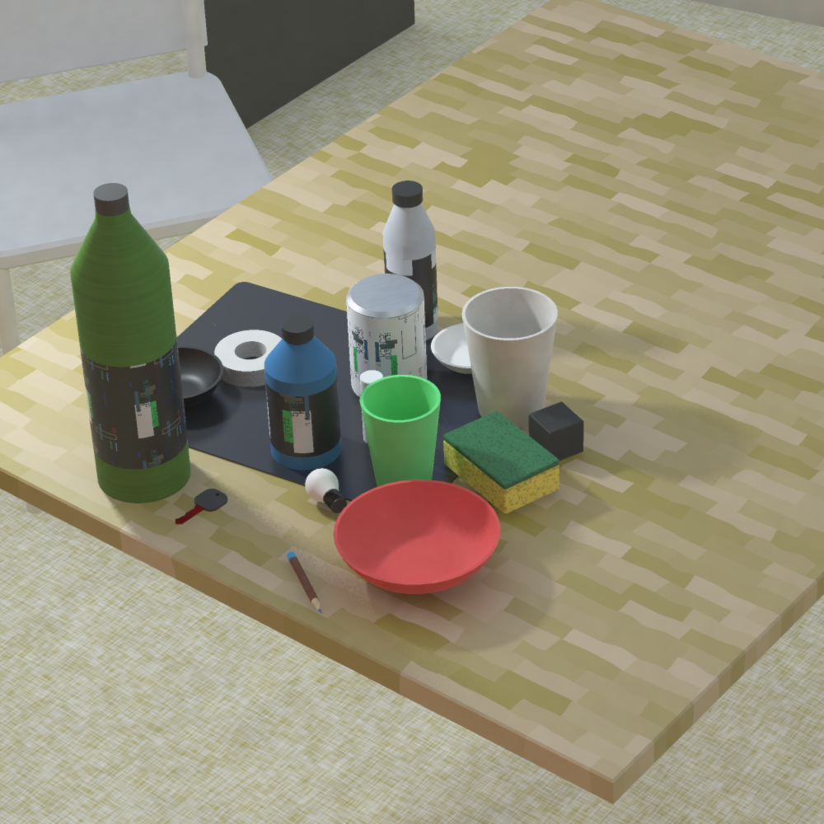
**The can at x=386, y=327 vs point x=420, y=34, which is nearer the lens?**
The can at x=386, y=327.

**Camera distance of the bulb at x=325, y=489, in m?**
About 2.41 m.

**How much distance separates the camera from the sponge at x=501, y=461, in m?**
About 2.41 m.

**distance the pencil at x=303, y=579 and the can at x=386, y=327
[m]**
About 0.29 m.

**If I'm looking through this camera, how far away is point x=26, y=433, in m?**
About 2.54 m.

